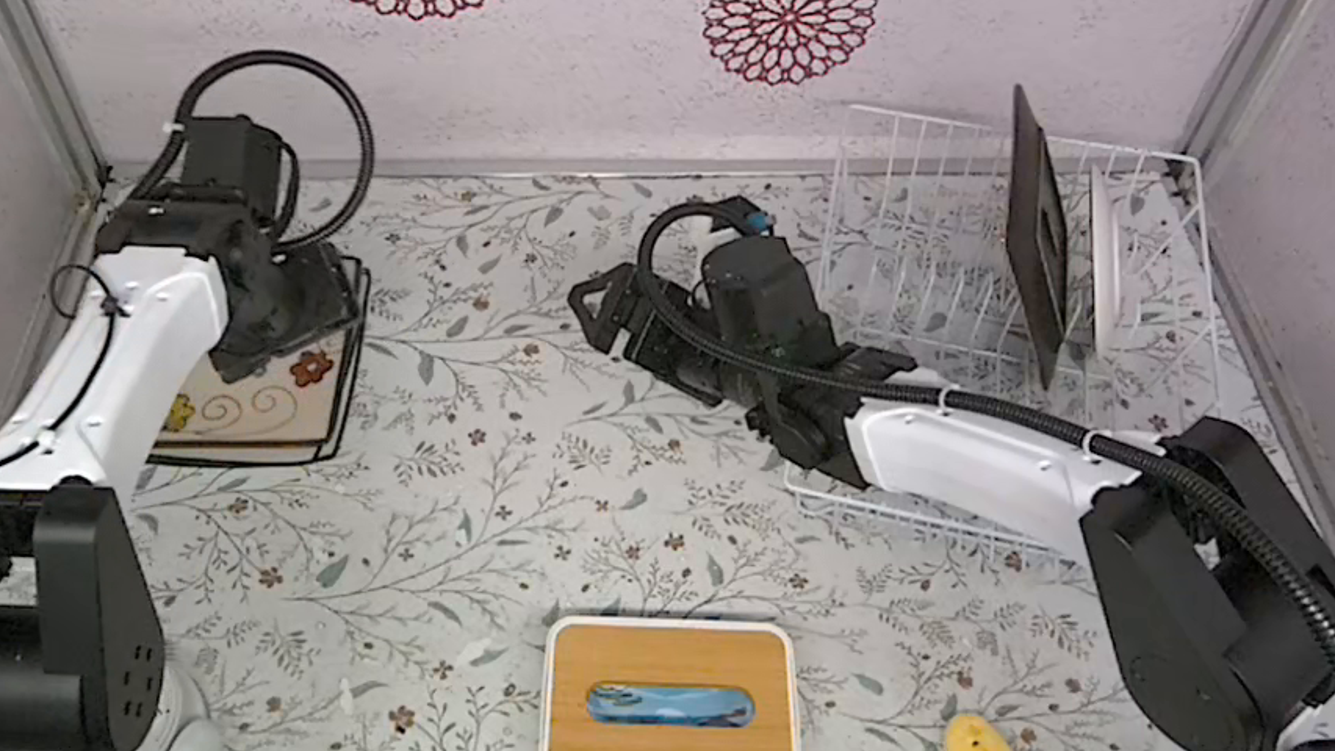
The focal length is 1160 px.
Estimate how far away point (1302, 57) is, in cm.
111.0
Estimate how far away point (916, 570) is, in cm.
95.3
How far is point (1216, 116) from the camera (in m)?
1.210
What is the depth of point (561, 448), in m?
1.025
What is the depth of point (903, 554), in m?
0.962
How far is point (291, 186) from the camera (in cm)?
78.6
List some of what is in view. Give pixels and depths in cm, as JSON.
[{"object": "small white round plate", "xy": [1107, 252], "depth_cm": 99.0}, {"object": "white wooden tissue box", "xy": [633, 709], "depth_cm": 85.9}]
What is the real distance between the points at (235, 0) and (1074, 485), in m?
0.882
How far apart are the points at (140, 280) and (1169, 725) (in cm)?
54.3
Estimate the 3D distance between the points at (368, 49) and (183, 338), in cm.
61.9
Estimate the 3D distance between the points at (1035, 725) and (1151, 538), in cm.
44.1
